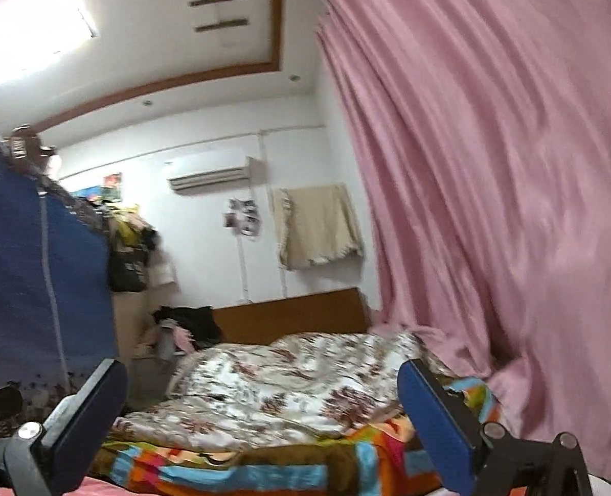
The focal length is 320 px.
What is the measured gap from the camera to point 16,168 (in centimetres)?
92.0

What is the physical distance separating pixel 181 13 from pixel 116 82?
109.8cm

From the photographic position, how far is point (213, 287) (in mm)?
2695

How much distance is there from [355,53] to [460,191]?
3.413 feet

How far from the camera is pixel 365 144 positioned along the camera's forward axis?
5.986 ft

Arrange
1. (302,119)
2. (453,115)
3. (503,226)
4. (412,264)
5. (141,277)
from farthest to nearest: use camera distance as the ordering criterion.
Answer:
1. (302,119)
2. (141,277)
3. (412,264)
4. (453,115)
5. (503,226)

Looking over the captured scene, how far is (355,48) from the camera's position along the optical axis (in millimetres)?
1591

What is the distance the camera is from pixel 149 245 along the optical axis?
2.625 meters

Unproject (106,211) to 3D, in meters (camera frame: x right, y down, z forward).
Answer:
(-1.434, -0.298, 1.944)

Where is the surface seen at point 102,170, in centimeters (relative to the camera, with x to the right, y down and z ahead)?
(-221.9, -91.8, 288.9)

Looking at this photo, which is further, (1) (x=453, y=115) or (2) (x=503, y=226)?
(1) (x=453, y=115)

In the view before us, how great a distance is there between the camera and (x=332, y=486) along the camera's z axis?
20.49 inches

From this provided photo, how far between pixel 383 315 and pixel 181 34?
2.976 meters

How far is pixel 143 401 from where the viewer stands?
1796mm

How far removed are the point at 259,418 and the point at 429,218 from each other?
40.81 inches

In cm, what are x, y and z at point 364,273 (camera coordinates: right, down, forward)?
(53.7, 21.9, 279.5)

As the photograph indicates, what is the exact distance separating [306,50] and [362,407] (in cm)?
312.5

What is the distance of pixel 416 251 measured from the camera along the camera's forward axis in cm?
161.4

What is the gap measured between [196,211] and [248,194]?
20.84 inches

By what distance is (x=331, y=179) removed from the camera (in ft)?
10.198

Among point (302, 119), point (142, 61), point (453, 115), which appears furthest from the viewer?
point (302, 119)

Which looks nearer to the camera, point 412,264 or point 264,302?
point 412,264
